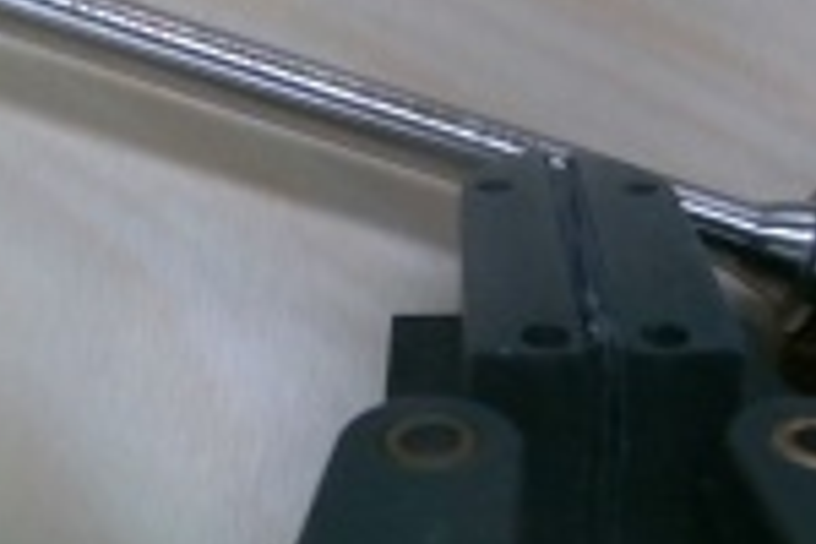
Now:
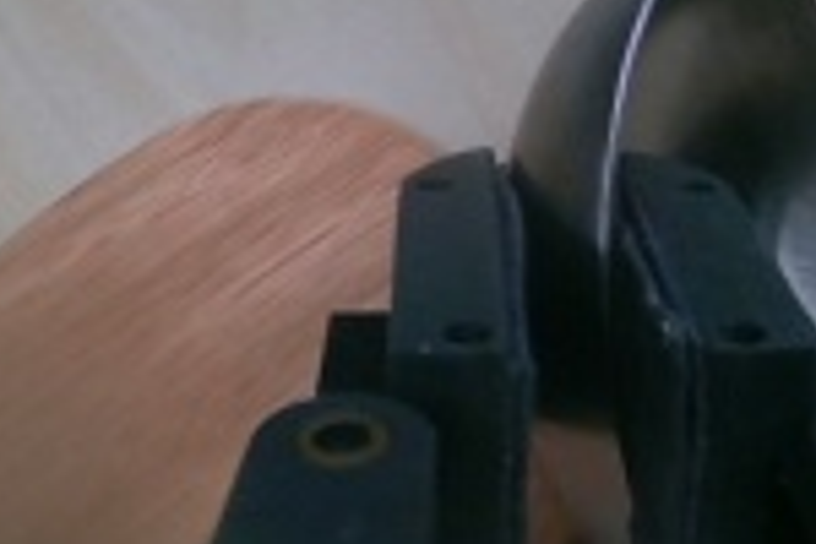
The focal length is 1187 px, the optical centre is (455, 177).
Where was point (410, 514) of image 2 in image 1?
on the gripper
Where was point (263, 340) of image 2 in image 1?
out of view
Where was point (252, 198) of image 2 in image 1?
out of view
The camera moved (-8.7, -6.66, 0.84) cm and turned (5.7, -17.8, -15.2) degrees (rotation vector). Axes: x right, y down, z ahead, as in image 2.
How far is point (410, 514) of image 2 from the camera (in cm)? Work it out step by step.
In image 1: it moves with the camera, so can't triangulate
Estimated depth: about 6.3 cm
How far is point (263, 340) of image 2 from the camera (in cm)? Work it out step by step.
In image 1: out of view, so can't triangulate
Estimated depth: about 14.1 cm
